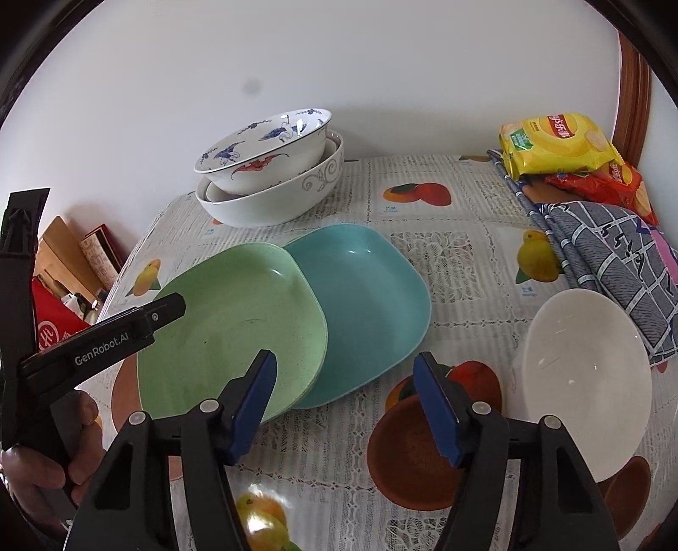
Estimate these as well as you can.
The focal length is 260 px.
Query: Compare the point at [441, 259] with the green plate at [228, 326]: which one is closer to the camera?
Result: The green plate at [228, 326] is closest.
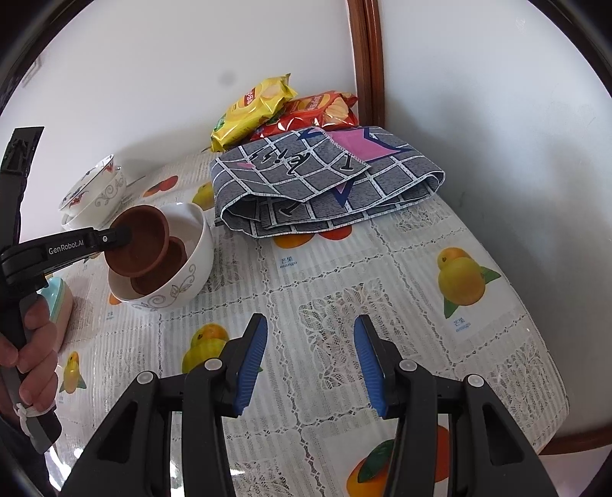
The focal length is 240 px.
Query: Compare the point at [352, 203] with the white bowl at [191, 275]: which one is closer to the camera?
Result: The white bowl at [191, 275] is closest.
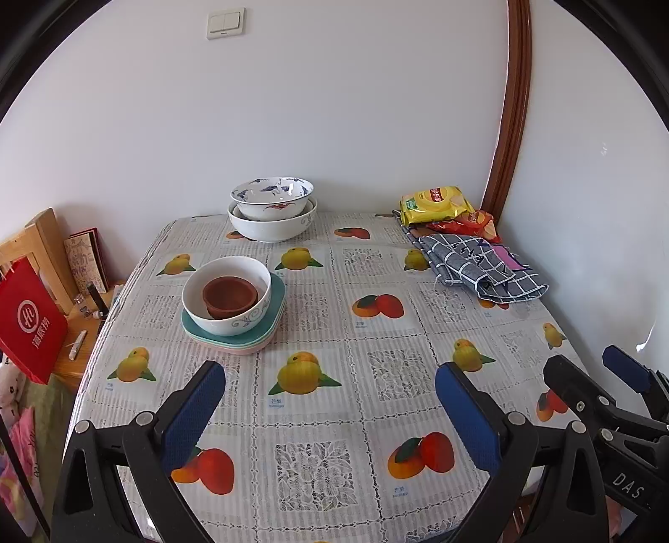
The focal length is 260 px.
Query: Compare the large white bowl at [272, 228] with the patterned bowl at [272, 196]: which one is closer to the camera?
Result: The large white bowl is closest.
